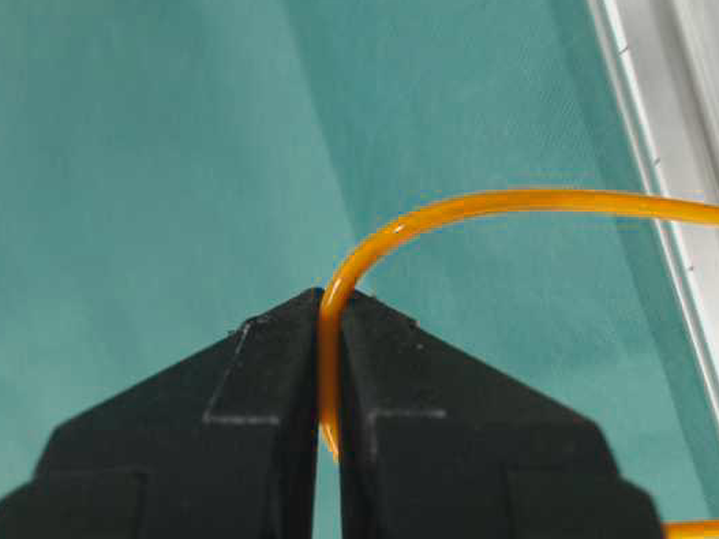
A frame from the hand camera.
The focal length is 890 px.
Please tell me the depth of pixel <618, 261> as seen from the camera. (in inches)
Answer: About 10.6 in from the camera.
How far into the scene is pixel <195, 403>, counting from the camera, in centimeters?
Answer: Depth: 9.0 cm.
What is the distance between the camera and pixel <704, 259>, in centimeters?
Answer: Close to 23.7 cm.
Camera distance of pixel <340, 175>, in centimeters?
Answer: 27.3 cm or so.
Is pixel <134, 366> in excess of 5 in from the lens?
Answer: yep
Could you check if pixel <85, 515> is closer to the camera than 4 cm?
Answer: nope
